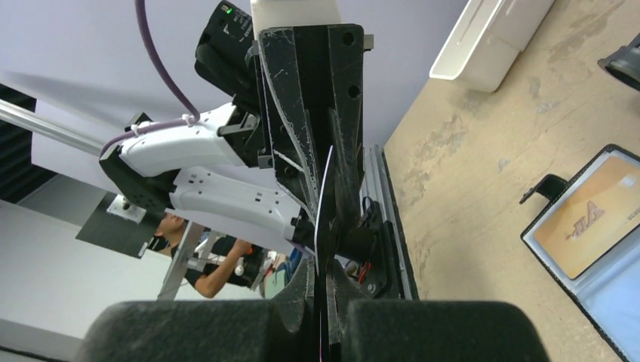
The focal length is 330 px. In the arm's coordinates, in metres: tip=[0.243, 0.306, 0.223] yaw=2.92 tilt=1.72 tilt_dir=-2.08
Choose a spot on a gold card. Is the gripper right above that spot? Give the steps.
Gold card: at (594, 219)
Spot straight below the gripper: below the picture
Offset right in the picture ≈ 0.057 m
Offset up in the picture ≈ 0.080 m
Picture right, in the arm's axes = (cos(yaw), sin(yaw)) = (cos(2.92), sin(2.92)) = (-0.976, 0.220)
Picture up, in the arm's axes = (-sin(yaw), cos(yaw)) = (-0.220, -0.976)
Move = offset right × picture right + offset up × picture up = 0.057 × (-0.976, 0.220) + 0.080 × (-0.220, -0.976) = (-0.073, -0.066) m
Target = tip + move = (0.243, 0.306) + (-0.073, -0.066) = (0.170, 0.240) m
Distance to move = √((-0.073)² + (-0.066)²) = 0.098 m
Lined up (within 0.02 m)? 0.098 ≥ 0.02, so no
